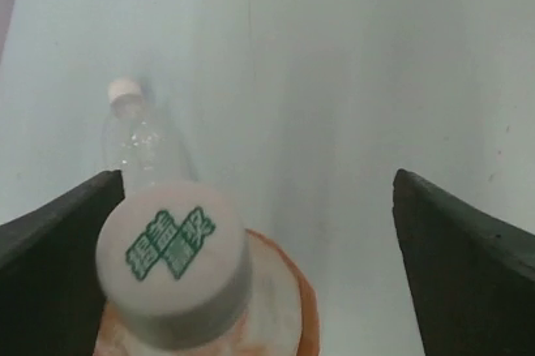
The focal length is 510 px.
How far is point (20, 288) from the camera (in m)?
0.088
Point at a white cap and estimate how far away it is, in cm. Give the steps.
Location: (172, 254)
Endpoints: (158, 186), (191, 347)
Span in pixels = sqrt((191 - 158)**2 + (347 - 186)**2) = 164 px
Real span ~ 3.3 cm
Depth = focal length * real span / span in pixels = 510 * 3.3 / 164 = 10.3 cm
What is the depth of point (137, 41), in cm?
54.8
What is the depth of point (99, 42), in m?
0.589
